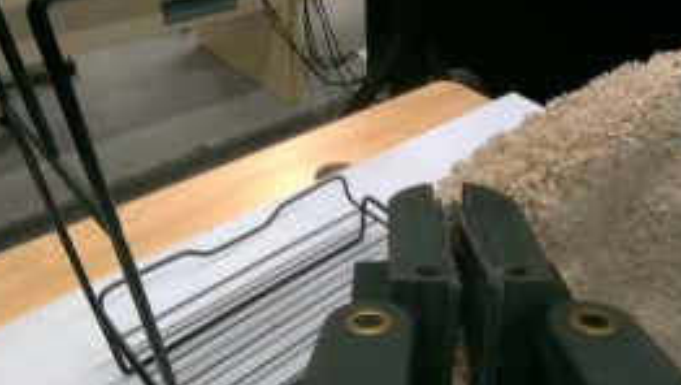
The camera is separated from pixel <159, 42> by 218cm.
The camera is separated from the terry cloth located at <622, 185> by 15cm.
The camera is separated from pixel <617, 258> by 16cm.
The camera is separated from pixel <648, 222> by 16cm.
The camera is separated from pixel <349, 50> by 216cm.
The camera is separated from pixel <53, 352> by 37cm.
